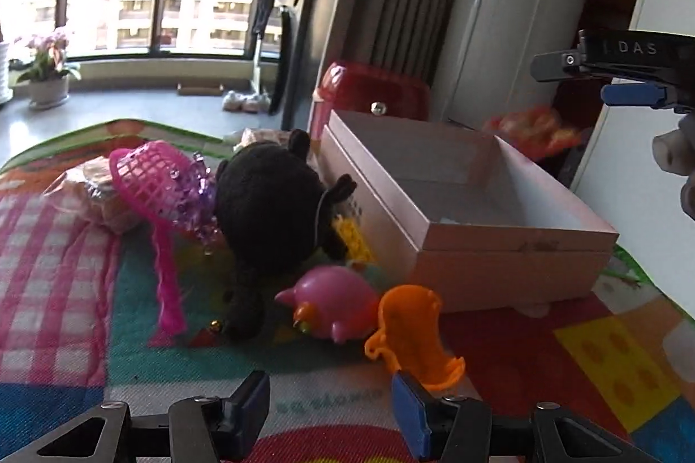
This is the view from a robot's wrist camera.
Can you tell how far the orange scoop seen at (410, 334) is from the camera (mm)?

197 millimeters

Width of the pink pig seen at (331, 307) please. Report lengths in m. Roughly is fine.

0.04 meters

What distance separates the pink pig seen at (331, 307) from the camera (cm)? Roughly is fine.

20 centimeters

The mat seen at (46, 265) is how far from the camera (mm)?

219 millimeters

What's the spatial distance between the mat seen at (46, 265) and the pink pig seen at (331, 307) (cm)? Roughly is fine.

18 centimeters

